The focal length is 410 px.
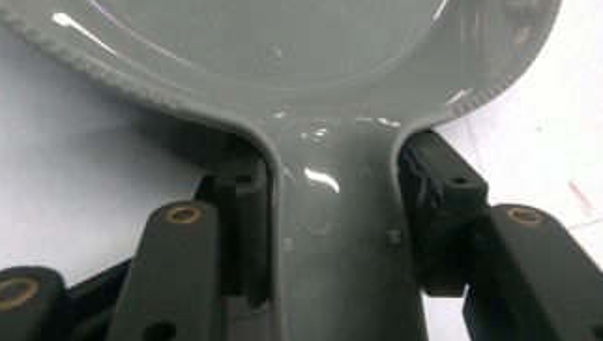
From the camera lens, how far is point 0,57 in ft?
0.33

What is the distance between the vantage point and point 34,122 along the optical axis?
10.0 centimetres

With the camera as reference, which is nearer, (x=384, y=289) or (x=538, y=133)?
(x=384, y=289)

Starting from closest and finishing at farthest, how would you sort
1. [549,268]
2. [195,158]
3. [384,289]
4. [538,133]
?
[549,268]
[384,289]
[195,158]
[538,133]

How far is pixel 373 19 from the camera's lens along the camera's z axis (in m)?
0.13

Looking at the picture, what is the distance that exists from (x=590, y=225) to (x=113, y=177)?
0.516ft

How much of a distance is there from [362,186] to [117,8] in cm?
7.7

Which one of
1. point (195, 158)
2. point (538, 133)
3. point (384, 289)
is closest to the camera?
point (384, 289)

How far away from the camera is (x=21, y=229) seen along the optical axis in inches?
3.71

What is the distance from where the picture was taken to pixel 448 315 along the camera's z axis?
0.12m

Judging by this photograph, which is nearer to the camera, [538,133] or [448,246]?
[448,246]

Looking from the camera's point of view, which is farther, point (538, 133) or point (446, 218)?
point (538, 133)

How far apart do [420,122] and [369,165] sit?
1.6cm

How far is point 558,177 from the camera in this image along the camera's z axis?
14.3cm

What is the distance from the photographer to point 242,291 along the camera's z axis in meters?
0.08

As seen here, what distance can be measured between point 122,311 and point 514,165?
13.1cm

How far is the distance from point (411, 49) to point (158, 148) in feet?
0.27

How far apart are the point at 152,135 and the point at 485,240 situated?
0.09 metres

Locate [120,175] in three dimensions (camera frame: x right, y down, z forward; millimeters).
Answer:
(-46, 1, 104)

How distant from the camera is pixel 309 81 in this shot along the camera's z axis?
118 millimetres

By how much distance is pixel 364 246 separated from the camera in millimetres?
87

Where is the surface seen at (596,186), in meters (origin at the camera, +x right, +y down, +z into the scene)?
(0.108, 0.006, 0.147)

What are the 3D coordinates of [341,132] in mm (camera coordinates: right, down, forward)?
(10, -9, 98)
